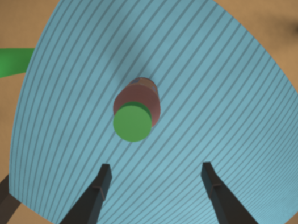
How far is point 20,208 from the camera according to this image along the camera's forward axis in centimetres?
137.2

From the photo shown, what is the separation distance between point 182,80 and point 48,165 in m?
0.311

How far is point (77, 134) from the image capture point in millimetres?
262

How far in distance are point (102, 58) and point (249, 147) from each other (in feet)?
0.979

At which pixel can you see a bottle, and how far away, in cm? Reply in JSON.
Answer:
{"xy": [134, 113], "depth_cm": 12.1}

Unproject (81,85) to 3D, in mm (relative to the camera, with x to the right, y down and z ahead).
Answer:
(-104, -40, 236)

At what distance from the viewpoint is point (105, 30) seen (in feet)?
0.688

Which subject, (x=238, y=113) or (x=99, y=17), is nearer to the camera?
(x=99, y=17)

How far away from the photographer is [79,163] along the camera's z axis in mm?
280

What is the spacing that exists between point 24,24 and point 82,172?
111.1 centimetres

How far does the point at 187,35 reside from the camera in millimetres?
210

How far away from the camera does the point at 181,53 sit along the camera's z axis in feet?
0.716

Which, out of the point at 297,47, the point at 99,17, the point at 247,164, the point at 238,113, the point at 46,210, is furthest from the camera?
the point at 297,47

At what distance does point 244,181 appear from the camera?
0.956 feet

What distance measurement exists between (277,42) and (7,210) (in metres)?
2.295

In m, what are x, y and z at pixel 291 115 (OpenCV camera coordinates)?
(0.288, 0.007, 0.242)

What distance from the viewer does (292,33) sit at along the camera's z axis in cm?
73.2
